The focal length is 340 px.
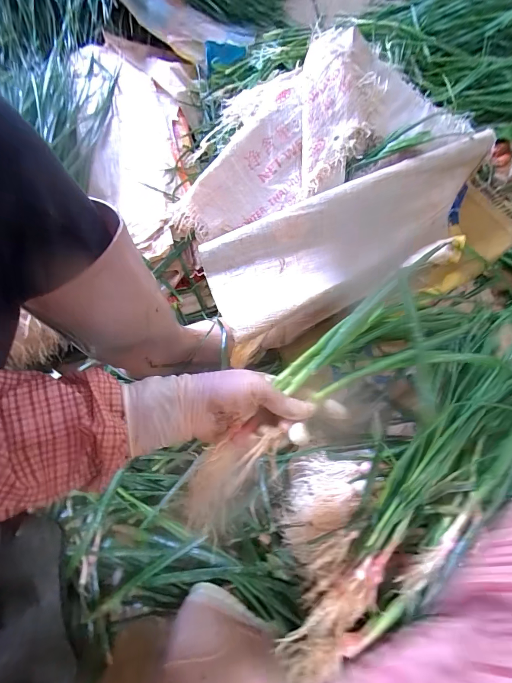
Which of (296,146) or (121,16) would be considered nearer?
(296,146)

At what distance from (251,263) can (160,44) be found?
597mm

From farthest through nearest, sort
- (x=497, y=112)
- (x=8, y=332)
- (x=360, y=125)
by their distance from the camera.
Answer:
(x=497, y=112)
(x=360, y=125)
(x=8, y=332)

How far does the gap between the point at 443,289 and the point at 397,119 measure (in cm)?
32.7

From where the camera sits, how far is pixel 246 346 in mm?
515

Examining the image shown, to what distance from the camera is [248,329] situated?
0.476 m

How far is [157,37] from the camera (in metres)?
0.745

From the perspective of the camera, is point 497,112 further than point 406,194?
Yes

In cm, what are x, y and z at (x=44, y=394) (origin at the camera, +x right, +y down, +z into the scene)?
(-16.5, 4.2, 26.3)

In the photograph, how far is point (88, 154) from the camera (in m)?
0.687

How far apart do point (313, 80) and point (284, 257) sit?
305 millimetres

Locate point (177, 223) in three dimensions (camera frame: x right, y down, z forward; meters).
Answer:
(-0.135, -0.204, 0.583)

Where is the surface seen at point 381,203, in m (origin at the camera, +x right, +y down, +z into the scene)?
(0.217, -0.239, 0.581)

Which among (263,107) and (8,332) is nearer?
(8,332)

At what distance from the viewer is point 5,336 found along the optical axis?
0.279 m

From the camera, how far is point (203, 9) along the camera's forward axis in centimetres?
89.8

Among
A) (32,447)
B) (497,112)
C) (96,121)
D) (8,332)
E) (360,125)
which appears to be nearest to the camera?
(32,447)

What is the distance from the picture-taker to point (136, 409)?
28.9 centimetres

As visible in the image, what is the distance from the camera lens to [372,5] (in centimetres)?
103.6

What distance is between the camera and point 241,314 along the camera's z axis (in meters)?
0.568

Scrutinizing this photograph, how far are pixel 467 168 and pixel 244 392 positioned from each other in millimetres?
594

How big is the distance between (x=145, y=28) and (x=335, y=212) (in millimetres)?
654

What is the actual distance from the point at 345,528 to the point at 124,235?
537 millimetres
